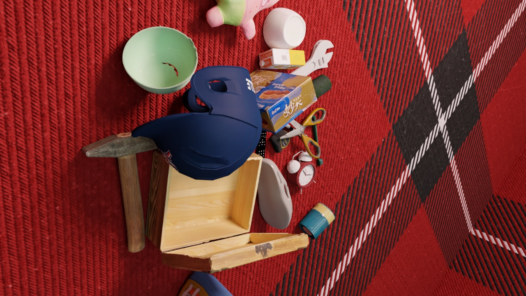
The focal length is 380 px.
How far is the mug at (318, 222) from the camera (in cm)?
134.2
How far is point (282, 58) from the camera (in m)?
1.011
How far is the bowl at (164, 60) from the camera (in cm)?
80.4
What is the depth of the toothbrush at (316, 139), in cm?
126.1
